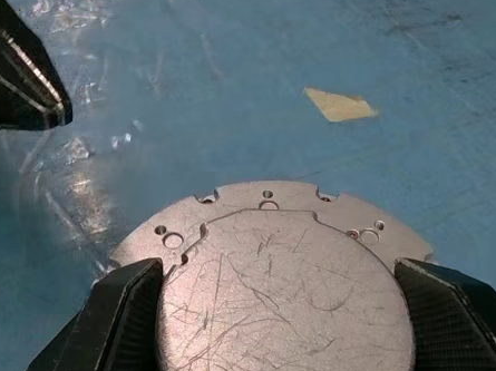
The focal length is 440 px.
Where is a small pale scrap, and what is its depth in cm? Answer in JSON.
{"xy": [338, 108], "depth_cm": 20.7}
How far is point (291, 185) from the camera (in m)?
0.122
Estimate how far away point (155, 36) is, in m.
0.243
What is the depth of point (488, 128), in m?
0.200
